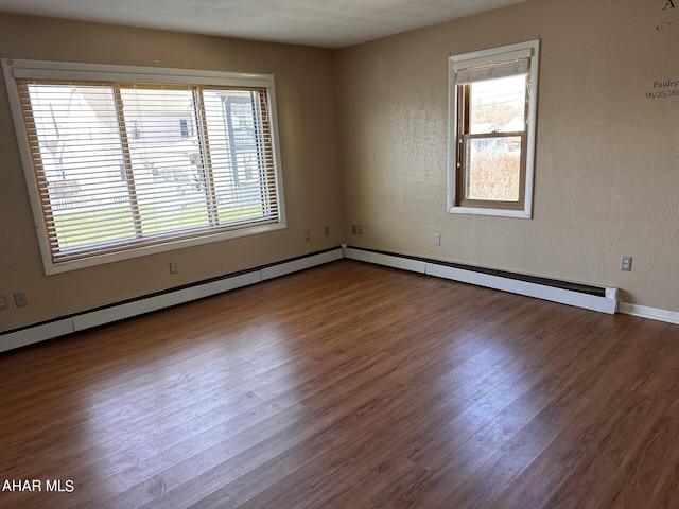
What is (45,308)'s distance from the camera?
148 inches

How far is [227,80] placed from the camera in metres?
4.61

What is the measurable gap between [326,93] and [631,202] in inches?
139

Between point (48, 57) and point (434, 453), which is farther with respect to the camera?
point (48, 57)

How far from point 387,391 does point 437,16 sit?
3.40 m

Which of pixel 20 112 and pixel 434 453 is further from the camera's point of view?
pixel 20 112

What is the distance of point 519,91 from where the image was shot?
405 centimetres

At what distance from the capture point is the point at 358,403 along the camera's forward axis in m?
2.63

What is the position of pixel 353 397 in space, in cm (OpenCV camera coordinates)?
(9, 86, 270)

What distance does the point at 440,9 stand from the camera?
389cm

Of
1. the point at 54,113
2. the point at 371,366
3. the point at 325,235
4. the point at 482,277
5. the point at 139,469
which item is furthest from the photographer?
the point at 325,235

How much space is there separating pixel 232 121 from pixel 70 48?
1576 mm

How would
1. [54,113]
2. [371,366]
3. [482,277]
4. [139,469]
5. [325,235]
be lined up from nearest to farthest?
[139,469] < [371,366] < [54,113] < [482,277] < [325,235]

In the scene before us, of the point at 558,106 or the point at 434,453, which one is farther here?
the point at 558,106

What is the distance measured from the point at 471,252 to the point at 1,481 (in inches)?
160

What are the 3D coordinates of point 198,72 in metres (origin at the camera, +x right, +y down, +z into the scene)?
(-1.37, -1.78, 4.39)

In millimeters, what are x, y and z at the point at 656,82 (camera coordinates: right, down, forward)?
(2309, -1257, 3275)

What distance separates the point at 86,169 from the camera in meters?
3.85

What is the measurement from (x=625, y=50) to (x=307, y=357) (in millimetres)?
3296

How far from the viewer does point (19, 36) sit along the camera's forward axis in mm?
3410

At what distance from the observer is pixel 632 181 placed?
3498 millimetres

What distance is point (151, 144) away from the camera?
4.22 metres

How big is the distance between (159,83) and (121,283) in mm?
1889
